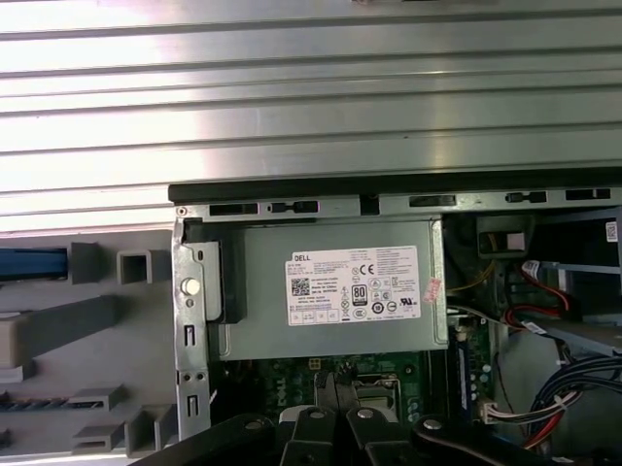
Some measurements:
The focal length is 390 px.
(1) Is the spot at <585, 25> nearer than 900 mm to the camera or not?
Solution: yes
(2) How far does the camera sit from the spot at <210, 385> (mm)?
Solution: 210
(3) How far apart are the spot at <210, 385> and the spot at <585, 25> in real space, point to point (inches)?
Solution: 19.2
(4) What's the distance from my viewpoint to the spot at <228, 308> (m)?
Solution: 0.212
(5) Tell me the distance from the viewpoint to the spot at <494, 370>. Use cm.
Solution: 36.5
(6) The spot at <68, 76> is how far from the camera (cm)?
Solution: 38.2
